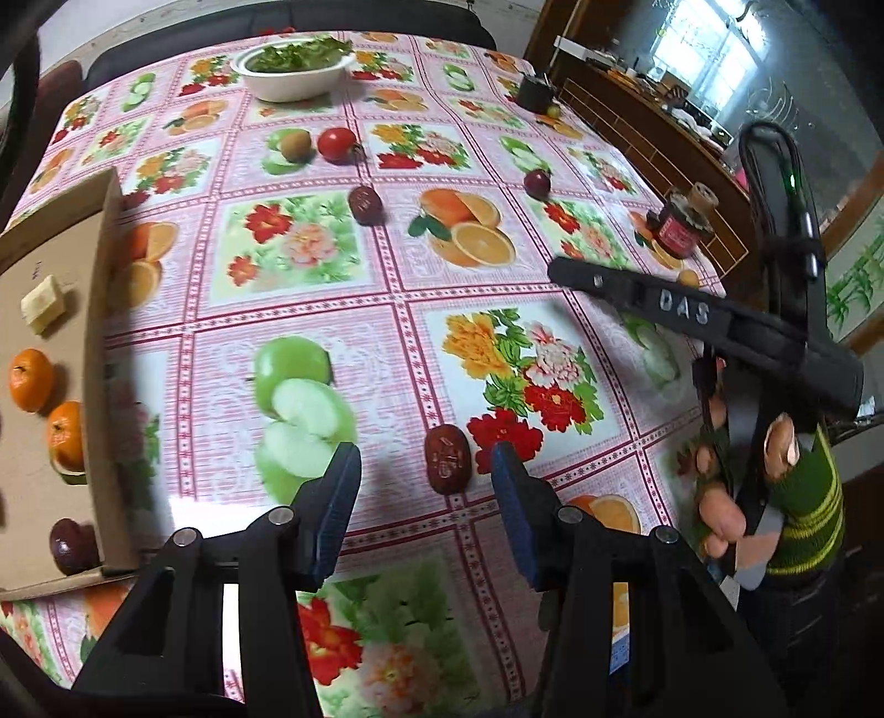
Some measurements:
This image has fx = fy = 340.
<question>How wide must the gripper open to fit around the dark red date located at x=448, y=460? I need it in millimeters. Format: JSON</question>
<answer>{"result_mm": 19}</answer>
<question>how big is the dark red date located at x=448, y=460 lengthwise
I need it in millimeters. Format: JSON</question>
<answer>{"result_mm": 31}</answer>
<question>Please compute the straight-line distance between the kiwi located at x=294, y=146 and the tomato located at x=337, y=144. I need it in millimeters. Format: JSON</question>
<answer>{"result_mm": 37}</answer>
